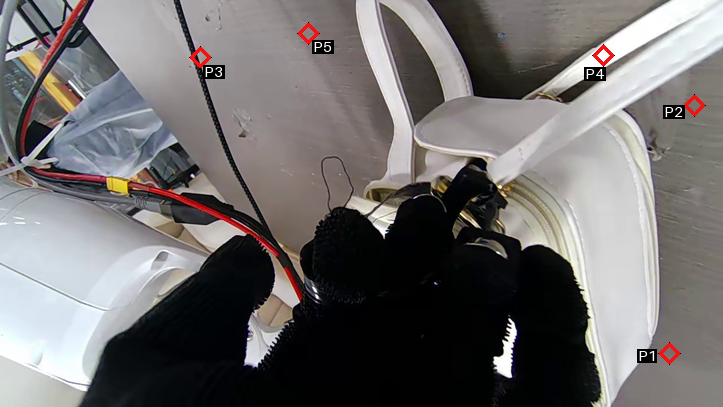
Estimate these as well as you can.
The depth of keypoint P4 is fourteen centimetres.
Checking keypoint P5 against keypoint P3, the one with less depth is keypoint P5.
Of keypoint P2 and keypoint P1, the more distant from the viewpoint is keypoint P1.
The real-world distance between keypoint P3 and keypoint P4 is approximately forty-six centimetres.
